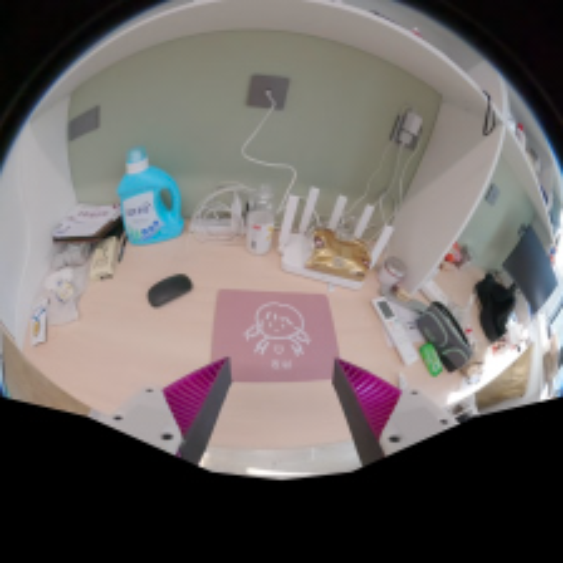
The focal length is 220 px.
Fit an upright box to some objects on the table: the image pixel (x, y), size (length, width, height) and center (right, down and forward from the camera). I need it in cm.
black computer mouse: [167, 290]; [10.5, 5.5, 2.1]; [-25.3, 2.2, 45.3] cm

